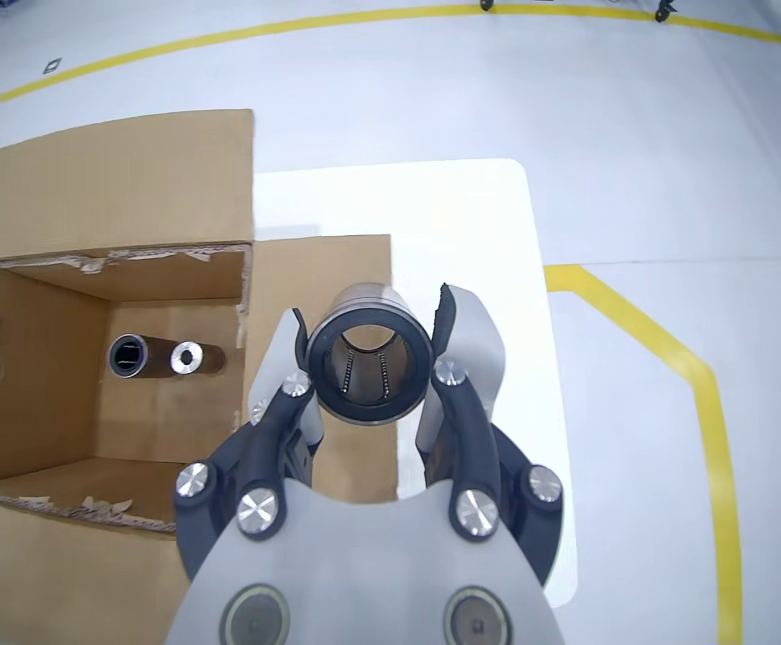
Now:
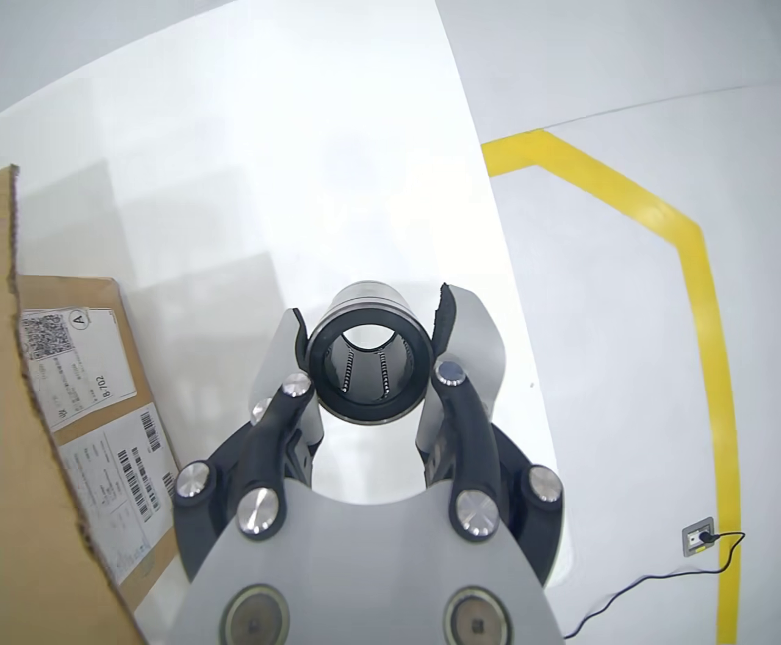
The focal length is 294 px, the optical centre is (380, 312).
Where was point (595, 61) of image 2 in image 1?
[629, 223]
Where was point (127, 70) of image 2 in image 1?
[353, 182]
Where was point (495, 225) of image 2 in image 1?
[547, 316]
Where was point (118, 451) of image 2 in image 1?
hidden
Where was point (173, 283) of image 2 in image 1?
hidden
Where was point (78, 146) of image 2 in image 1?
[311, 212]
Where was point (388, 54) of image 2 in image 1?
[500, 212]
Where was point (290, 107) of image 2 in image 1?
[440, 226]
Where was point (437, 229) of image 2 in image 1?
[512, 311]
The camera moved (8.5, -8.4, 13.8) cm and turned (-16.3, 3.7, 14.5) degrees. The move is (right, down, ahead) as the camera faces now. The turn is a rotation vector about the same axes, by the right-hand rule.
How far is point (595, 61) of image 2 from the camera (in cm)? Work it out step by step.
Match in image 1: (629, 223)
Lens distortion: too large to triangulate
Depth: about 78.0 cm
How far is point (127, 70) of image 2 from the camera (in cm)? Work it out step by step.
Match in image 1: (353, 182)
Lens distortion: too large to triangulate
Depth: about 22.6 cm
